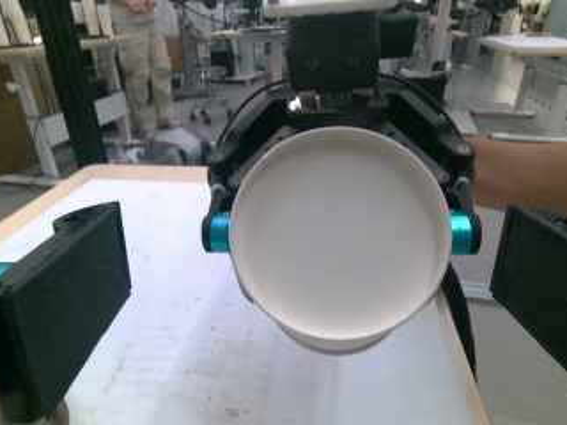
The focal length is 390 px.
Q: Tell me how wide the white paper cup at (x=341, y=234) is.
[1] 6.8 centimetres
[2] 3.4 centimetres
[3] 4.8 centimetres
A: 1
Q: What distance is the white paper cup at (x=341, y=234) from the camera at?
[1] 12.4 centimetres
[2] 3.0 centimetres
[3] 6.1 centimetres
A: 1
